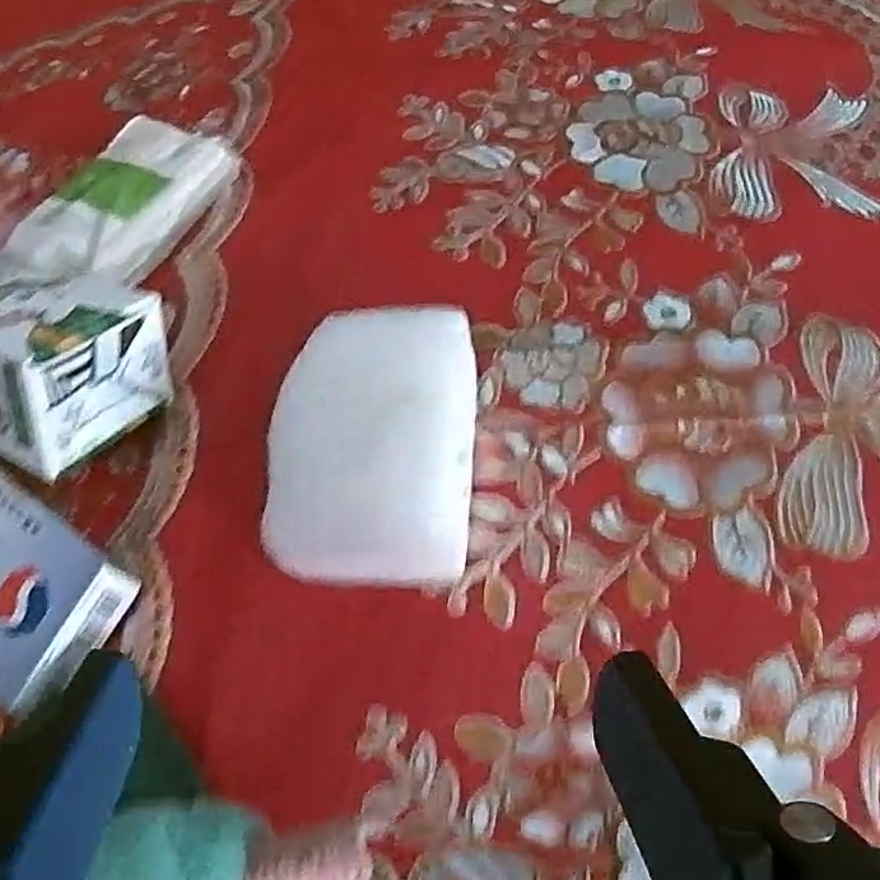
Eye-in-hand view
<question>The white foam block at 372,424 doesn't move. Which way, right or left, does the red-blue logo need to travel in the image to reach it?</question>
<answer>right</answer>
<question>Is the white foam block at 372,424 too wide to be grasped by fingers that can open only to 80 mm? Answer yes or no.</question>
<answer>no</answer>
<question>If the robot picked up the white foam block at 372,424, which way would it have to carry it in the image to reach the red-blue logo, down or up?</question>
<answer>down</answer>
